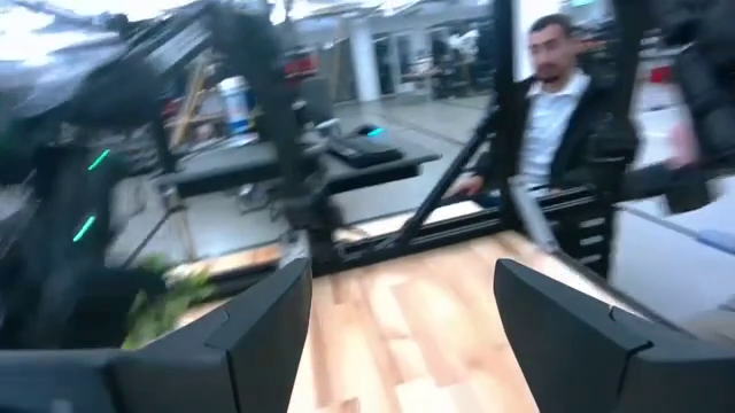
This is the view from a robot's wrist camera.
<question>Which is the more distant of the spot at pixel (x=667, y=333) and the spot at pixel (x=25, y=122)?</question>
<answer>spot at pixel (x=25, y=122)</answer>
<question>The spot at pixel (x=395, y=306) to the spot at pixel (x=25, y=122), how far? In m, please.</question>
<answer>0.459</answer>
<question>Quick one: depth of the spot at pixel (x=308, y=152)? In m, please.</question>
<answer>0.584</answer>
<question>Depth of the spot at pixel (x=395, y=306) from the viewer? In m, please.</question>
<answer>0.557</answer>
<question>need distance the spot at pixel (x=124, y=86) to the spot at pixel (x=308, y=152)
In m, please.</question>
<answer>0.304</answer>
